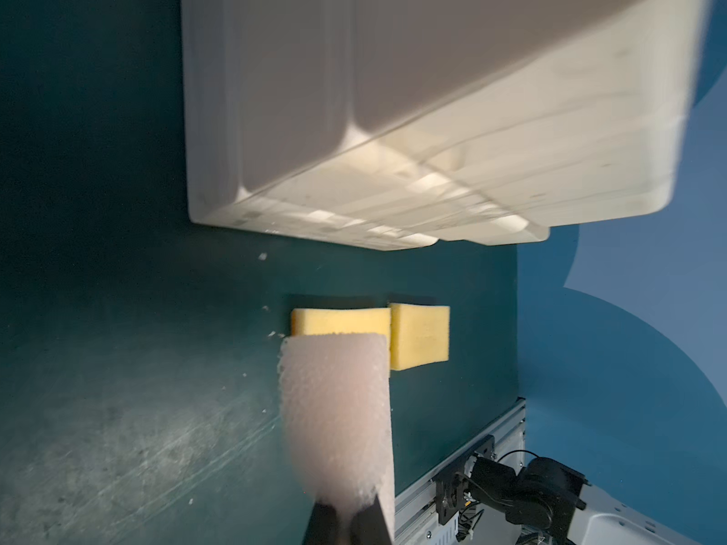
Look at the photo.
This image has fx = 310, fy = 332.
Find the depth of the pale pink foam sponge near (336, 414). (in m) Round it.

0.08

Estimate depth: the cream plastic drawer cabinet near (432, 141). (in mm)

97

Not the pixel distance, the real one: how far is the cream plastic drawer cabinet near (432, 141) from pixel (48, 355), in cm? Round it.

20

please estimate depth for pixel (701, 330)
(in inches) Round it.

21

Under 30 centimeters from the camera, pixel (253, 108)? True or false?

true

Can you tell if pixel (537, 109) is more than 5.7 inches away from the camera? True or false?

false

